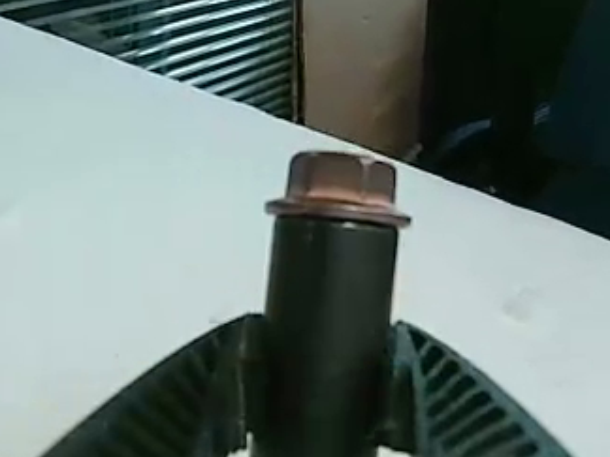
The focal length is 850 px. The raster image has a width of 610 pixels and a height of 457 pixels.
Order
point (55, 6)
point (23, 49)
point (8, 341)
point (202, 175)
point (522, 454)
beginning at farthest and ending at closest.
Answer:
1. point (55, 6)
2. point (23, 49)
3. point (202, 175)
4. point (8, 341)
5. point (522, 454)

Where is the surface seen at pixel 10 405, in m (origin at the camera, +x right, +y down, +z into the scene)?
(-0.103, 0.062, 0.306)

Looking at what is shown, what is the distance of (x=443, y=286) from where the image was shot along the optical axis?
41.4 cm

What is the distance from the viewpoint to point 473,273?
0.43 metres

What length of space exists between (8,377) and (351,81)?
4.642 feet

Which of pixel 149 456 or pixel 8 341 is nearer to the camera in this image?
pixel 149 456

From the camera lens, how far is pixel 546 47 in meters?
0.60

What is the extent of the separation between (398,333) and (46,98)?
459 millimetres

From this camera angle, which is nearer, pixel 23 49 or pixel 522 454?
pixel 522 454

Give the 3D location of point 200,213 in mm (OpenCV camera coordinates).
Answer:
(-54, -8, 441)

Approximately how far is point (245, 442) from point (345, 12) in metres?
1.53

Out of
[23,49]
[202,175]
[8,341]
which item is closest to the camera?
[8,341]

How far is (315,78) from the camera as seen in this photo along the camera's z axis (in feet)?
5.17

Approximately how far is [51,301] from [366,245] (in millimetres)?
266

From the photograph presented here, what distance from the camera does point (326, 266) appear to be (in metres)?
0.12

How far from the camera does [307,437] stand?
0.12m

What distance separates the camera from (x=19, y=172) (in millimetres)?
454

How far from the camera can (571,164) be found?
53.0 centimetres

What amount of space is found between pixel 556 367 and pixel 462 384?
0.902ft

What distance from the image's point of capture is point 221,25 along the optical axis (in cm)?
137.1

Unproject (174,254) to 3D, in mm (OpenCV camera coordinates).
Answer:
(-61, 12, 403)

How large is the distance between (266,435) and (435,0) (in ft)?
6.00

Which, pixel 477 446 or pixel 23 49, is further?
pixel 23 49
